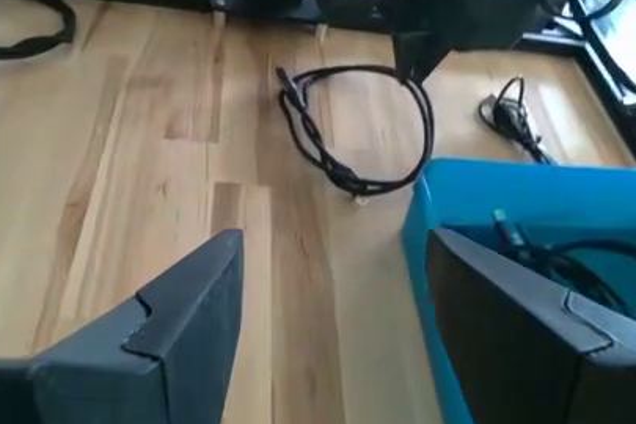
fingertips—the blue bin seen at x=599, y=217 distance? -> 402 mm
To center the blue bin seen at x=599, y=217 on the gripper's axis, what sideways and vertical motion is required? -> 245 mm right; 139 mm down
